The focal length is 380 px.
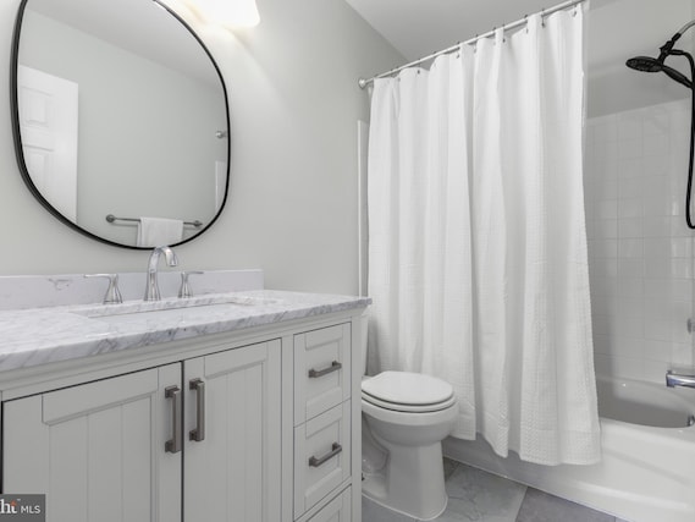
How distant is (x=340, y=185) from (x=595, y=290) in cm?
171

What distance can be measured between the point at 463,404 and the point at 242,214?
50.5 inches

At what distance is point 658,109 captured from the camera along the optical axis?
6.95 feet

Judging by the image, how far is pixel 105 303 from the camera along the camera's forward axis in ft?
3.54

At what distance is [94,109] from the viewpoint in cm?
113

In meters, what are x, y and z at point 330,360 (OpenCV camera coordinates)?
(-0.05, 0.30, 1.12)

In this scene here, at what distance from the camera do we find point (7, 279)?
95cm

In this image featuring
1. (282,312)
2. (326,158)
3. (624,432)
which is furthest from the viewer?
(326,158)

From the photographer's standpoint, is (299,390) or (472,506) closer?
(299,390)

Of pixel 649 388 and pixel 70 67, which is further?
pixel 649 388

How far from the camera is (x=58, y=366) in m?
0.59

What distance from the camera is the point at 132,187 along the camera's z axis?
1.22 meters

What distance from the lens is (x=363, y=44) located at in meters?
2.22

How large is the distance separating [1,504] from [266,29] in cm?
175

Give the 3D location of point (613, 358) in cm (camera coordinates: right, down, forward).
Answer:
(159, 58, 222)

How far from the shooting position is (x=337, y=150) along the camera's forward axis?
2.04m

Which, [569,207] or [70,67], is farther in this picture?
[569,207]

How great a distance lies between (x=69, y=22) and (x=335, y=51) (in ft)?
4.16

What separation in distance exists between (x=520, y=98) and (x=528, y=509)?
67.7 inches

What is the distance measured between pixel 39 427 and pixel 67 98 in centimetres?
93

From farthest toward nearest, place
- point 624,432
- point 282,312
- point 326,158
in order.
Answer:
point 326,158, point 624,432, point 282,312

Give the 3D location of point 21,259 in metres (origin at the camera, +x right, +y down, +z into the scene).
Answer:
(-0.85, 0.00, 0.99)

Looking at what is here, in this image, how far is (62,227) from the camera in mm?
1073
